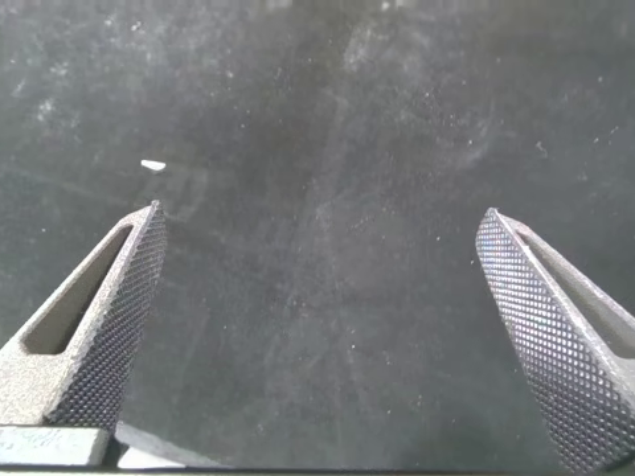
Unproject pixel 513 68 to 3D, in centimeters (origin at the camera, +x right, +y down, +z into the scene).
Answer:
(14.4, -12.5, 32.6)

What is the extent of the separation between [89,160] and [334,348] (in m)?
0.257

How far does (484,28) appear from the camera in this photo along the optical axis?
339 millimetres

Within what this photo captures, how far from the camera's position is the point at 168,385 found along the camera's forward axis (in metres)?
0.292

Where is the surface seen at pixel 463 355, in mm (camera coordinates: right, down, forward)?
(91, 73, 273)

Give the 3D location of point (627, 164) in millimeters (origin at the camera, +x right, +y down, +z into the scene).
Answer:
(204, -48, 295)

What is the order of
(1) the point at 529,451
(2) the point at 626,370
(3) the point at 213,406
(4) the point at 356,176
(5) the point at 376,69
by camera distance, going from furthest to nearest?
(5) the point at 376,69
(4) the point at 356,176
(3) the point at 213,406
(1) the point at 529,451
(2) the point at 626,370

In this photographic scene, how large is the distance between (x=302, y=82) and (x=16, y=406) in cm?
32.0

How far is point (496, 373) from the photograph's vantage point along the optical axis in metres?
0.268

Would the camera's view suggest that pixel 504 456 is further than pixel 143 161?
No

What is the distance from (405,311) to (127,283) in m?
0.212

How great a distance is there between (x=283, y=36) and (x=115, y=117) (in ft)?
0.527

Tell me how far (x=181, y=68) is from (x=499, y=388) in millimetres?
346

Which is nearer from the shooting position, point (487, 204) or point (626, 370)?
point (626, 370)

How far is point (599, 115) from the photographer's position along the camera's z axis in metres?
0.307

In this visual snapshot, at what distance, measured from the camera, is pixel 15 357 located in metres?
0.079

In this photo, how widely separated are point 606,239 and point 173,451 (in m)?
0.314

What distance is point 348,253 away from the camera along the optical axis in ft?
0.990

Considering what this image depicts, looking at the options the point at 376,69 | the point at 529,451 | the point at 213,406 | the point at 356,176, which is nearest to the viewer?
the point at 529,451

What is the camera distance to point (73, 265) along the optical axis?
12.89 inches

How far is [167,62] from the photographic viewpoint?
372 millimetres

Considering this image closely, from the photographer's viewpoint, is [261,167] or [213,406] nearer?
[213,406]

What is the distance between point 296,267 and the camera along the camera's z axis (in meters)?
0.304
